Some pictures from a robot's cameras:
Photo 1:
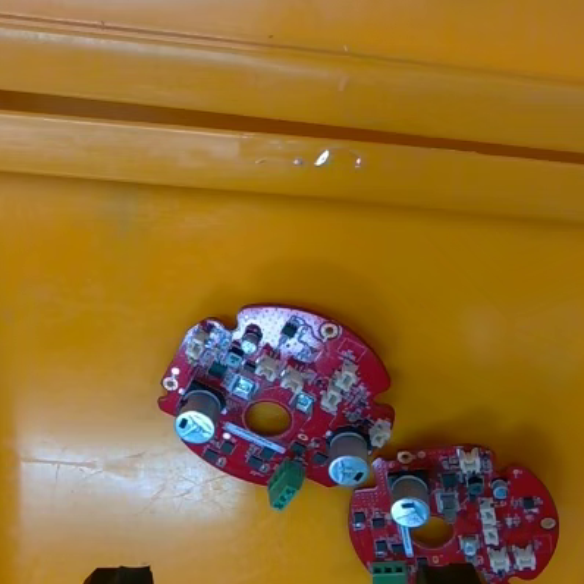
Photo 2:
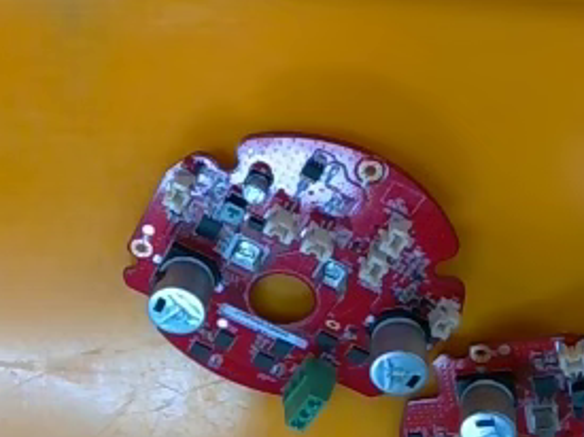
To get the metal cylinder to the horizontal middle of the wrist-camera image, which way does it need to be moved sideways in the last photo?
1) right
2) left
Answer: 1
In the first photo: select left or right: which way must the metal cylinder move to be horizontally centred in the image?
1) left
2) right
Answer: 2
